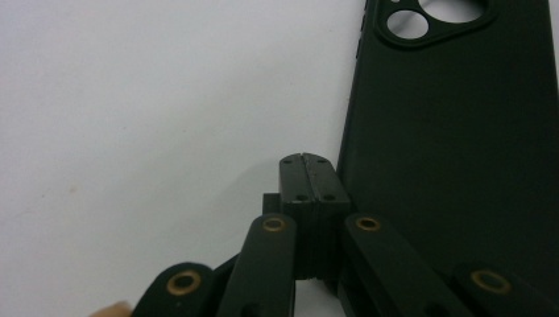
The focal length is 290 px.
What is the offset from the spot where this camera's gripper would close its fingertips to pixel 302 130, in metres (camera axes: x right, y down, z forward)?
(0.000, -0.019, 0.013)

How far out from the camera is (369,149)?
3.79 inches

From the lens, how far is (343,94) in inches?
5.09

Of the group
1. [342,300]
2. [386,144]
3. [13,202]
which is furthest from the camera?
[13,202]

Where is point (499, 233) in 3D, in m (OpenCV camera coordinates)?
(0.066, 0.022, 0.084)

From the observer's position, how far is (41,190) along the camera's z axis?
12.4 cm

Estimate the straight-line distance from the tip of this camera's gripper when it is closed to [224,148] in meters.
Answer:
0.038

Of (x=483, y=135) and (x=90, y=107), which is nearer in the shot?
(x=483, y=135)

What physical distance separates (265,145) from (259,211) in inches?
1.13

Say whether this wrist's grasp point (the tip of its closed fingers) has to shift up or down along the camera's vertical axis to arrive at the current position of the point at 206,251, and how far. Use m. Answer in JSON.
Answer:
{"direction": "down", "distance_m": 0.029}

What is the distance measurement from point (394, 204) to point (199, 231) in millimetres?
72

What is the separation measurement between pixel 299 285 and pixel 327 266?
0.012 meters

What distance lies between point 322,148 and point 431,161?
39mm

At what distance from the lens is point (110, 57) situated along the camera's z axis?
15.1 centimetres

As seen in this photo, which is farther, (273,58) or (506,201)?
(273,58)

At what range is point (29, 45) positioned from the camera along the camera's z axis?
0.160 m

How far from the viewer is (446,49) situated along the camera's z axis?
114 mm

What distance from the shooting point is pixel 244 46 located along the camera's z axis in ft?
0.481

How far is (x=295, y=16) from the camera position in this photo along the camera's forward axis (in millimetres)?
152

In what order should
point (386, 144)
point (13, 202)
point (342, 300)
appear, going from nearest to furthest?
point (342, 300)
point (386, 144)
point (13, 202)

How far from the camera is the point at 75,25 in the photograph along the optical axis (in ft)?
0.535

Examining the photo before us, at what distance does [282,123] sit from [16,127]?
0.130 m

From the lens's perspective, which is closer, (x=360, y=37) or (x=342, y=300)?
(x=342, y=300)

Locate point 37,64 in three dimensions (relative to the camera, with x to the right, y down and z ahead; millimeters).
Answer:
(-130, -51, 154)

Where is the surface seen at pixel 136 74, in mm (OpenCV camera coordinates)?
(-73, -43, 145)

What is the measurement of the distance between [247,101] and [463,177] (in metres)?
0.092

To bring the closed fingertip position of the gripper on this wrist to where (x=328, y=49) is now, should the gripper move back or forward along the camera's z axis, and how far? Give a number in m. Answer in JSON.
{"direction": "forward", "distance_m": 0.029}
